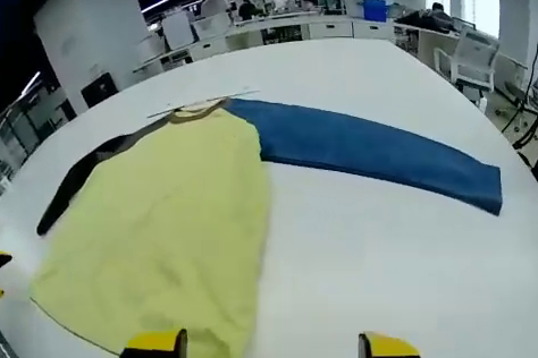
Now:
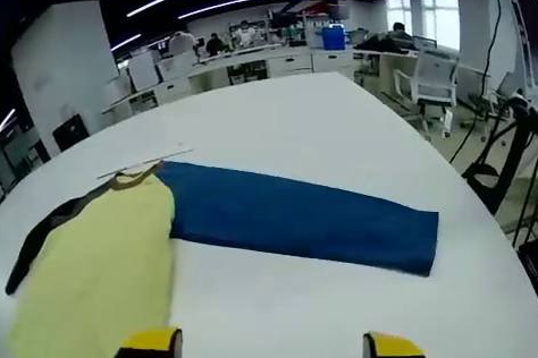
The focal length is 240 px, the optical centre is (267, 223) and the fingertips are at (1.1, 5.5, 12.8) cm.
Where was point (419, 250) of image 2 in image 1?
[490, 193]
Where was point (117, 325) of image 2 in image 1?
[188, 256]
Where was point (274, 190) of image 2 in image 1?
[358, 128]
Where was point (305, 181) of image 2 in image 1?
[384, 124]
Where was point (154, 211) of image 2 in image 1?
[234, 137]
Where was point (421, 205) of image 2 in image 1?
[484, 160]
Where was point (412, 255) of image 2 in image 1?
[485, 196]
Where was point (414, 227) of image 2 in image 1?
[482, 175]
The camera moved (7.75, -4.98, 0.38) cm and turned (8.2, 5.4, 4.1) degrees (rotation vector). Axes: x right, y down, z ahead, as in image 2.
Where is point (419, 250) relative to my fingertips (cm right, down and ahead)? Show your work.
Match in image 1: (490, 193)
Lens distortion: too large to triangulate
Depth by eye ≈ 20.0 cm
Right of the camera ≈ 14.9 cm
Down from the camera ≈ 2.6 cm
From the fingertips = (right, down, depth) - fingertips = (14.9, 2.6, 20.0) - (1.1, 5.5, 12.8) = (13.8, -2.9, 7.2) cm
Would closing now pinch that exact spot? no
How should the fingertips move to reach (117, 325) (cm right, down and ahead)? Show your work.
Match in image 1: (188, 256)
Lens distortion: too large to triangulate
Depth by eye ≈ 19.7 cm
Right of the camera ≈ -15.6 cm
Down from the camera ≈ 10.7 cm
From the fingertips = (right, down, depth) - fingertips = (-15.6, 10.7, 19.7) - (1.1, 5.5, 12.8) = (-16.7, 5.2, 6.9) cm
Would closing now pinch that exact spot? no
